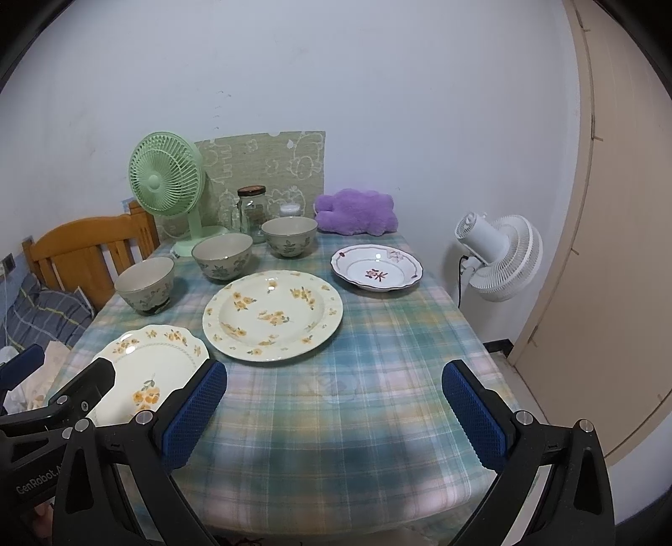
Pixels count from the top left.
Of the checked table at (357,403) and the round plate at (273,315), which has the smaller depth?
checked table
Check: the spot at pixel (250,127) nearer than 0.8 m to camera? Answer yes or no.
yes
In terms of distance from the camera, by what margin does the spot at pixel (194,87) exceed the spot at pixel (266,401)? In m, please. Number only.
0.210
